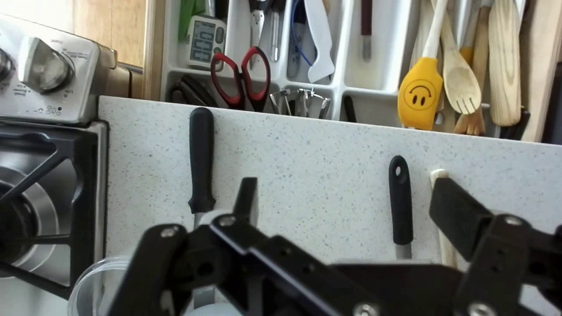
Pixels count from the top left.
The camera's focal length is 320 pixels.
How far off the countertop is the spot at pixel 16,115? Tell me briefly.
It's 34 mm up.
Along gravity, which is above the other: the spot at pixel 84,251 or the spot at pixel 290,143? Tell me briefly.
The spot at pixel 84,251 is higher.
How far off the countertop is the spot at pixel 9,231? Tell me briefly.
It's 19 mm up.
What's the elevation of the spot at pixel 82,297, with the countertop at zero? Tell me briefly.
Its height is 53 mm.
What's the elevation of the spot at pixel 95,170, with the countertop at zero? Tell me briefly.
It's 19 mm up.
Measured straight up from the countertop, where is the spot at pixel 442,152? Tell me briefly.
It's 0 mm up.
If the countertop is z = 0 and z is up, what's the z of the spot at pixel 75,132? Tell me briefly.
Its height is 30 mm.
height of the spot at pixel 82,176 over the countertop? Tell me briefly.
It's 35 mm up.
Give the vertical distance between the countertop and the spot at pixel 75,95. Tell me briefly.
It's 23 mm up.
